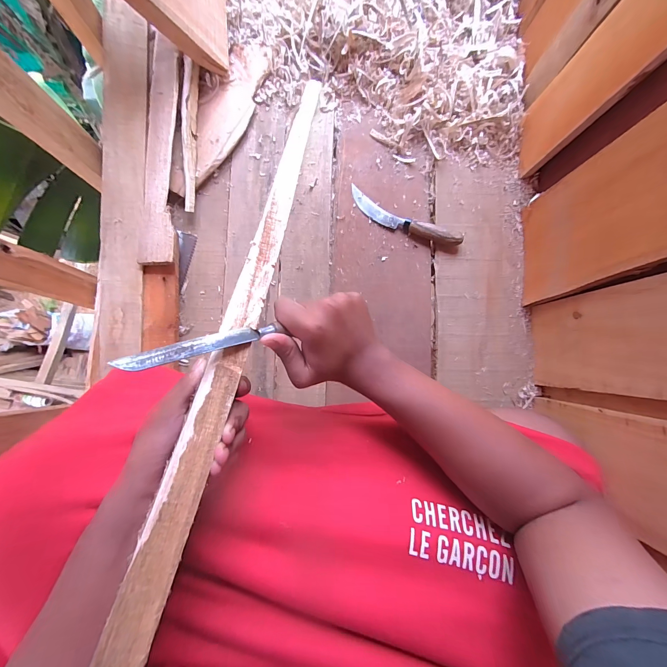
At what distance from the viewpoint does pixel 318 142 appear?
542mm

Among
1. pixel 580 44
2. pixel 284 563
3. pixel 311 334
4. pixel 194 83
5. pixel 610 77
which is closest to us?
pixel 311 334

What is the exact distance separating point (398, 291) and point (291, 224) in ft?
0.716

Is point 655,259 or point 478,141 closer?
point 655,259

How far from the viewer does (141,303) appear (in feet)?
1.515

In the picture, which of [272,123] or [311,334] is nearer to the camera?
[311,334]

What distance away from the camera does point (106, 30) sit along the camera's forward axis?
475 mm

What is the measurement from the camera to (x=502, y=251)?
1.748ft

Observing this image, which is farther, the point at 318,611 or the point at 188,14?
the point at 188,14

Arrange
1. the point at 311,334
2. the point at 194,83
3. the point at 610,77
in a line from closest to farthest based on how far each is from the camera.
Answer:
the point at 311,334 < the point at 610,77 < the point at 194,83

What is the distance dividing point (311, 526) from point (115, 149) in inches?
23.45

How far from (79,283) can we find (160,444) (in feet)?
1.131

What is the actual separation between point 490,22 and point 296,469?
808mm

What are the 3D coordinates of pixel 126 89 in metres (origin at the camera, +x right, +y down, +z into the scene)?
(-0.322, -0.378, 0.477)

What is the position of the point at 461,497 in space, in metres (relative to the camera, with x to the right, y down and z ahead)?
(0.145, 0.185, 0.348)

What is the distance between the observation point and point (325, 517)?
337 mm

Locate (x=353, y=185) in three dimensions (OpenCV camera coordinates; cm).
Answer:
(3.5, -26.1, 54.2)

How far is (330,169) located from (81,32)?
0.406m

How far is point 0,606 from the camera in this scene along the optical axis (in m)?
0.278

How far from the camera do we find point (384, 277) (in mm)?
533

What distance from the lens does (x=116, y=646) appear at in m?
0.191

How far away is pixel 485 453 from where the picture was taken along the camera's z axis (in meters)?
0.299

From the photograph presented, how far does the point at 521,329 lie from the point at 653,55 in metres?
0.353
